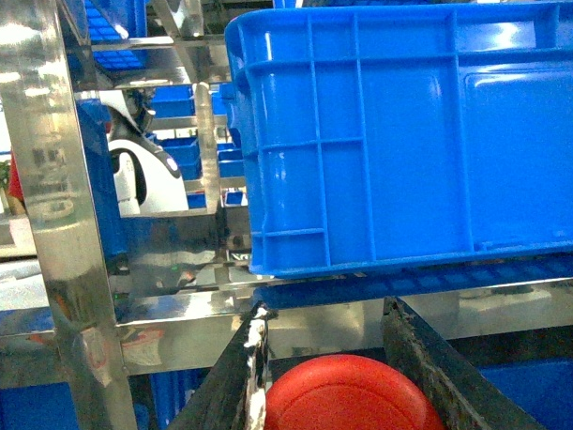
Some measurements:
The actual distance between the point at 567,129 and the point at 258,142 is close to 202 millimetres.
From where the picture was taken, the point at 41,315 is about 256 millimetres away.
Seen from the camera, the point at 57,370 lies at a depth of 240 millimetres.
In camera coordinates, the point at 258,142 has a depth of 233 millimetres.
In camera coordinates, the point at 462,79 has a depth of 237 millimetres.
In camera coordinates, the point at 304,59 has a depth of 225 millimetres.
The point at 252,200 is at a depth of 251 millimetres.
